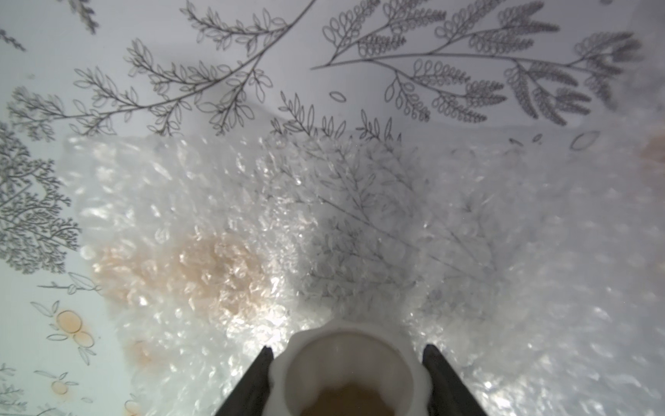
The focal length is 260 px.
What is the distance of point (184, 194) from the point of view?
10.5 centimetres

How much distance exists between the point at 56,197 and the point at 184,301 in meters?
0.064

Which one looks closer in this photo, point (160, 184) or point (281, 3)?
point (281, 3)

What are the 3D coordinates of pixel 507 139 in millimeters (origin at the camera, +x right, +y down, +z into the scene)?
(60, -22, 86)

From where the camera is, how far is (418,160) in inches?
3.58

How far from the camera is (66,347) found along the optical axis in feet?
0.435

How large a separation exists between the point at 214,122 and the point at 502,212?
0.109 meters

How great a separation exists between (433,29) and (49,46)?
132mm

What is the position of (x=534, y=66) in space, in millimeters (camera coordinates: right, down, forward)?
(64, -42, 80)

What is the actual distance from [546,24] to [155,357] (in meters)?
0.199

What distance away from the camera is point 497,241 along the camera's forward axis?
3.71 inches

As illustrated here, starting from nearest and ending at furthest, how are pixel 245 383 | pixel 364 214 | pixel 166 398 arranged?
pixel 245 383, pixel 364 214, pixel 166 398

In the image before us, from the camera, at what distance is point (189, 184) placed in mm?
104

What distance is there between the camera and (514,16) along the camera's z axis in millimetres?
78

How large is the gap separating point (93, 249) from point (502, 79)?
171 millimetres

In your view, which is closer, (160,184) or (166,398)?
(160,184)

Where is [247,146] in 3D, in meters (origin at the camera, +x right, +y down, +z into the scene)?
(-0.031, -0.021, 0.098)

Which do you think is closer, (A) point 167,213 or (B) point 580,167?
(B) point 580,167

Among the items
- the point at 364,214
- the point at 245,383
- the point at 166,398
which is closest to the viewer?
the point at 245,383

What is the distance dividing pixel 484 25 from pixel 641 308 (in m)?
0.117

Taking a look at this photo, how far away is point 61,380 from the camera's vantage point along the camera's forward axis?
139 mm

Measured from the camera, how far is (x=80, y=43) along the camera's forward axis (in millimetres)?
96

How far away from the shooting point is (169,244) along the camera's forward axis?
0.111m
